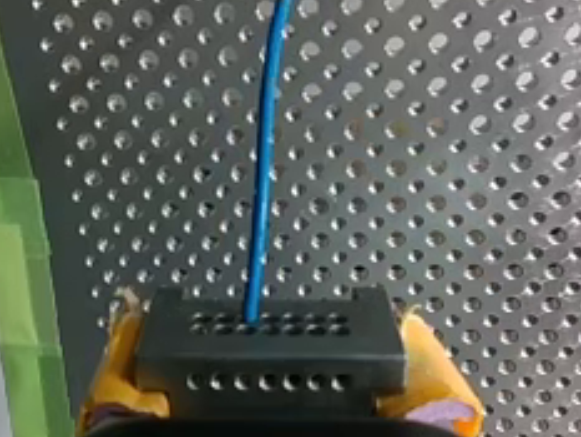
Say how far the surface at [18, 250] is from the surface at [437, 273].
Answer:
0.234 metres
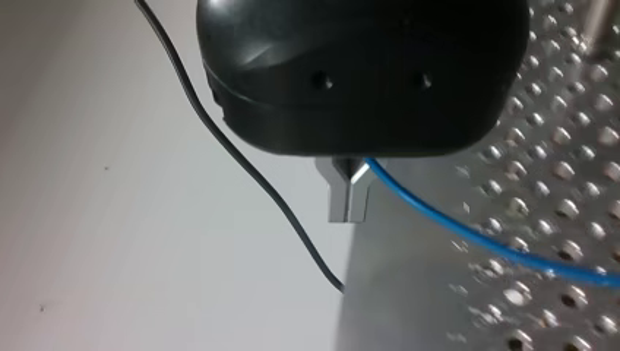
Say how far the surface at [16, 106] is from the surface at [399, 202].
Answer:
1.434 metres
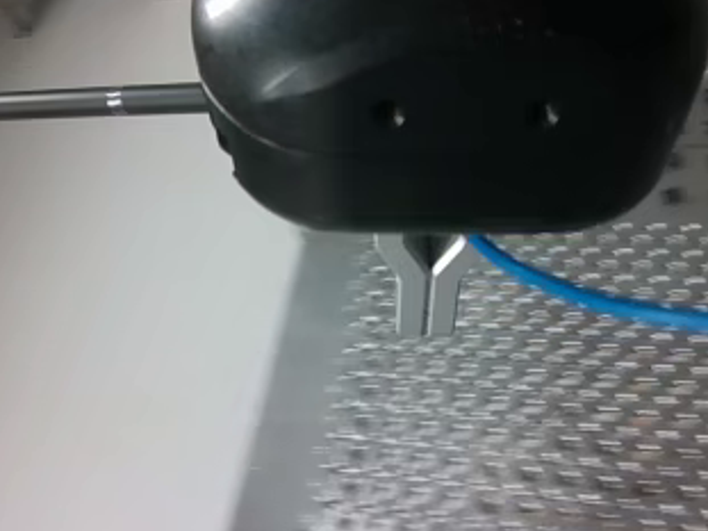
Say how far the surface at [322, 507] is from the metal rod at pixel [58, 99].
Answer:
0.545 metres
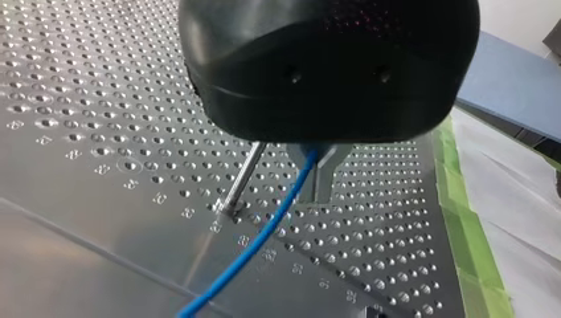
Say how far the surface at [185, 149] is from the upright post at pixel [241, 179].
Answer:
0.069 metres
